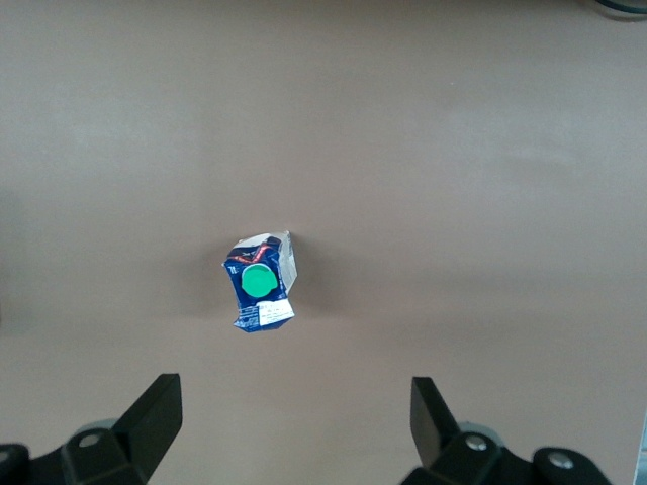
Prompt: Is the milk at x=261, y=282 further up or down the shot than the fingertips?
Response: Up.

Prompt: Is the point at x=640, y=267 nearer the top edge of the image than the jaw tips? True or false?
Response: True.

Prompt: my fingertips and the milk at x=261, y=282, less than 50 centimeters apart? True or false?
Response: True.

